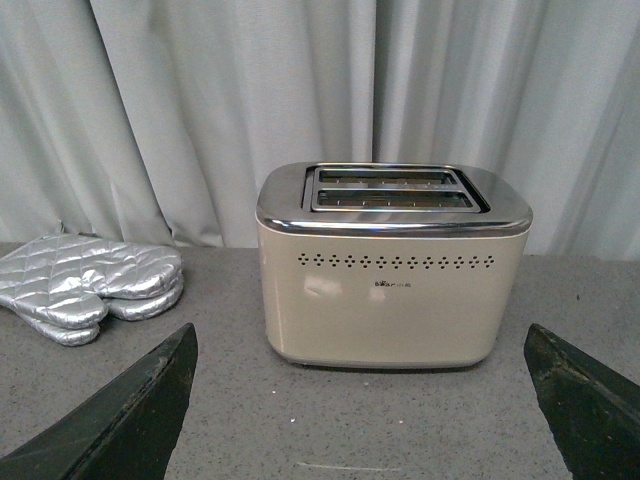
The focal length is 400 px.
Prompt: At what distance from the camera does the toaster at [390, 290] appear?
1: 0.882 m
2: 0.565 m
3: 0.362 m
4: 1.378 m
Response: 3: 0.362 m

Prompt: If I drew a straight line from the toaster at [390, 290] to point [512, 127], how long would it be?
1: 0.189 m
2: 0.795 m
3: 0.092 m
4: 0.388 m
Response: 4: 0.388 m

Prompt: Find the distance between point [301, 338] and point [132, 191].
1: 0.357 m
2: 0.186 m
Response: 1: 0.357 m

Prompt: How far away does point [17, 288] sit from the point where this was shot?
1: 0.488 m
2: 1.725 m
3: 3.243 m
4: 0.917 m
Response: 1: 0.488 m

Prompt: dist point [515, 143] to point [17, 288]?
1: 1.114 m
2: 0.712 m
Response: 2: 0.712 m

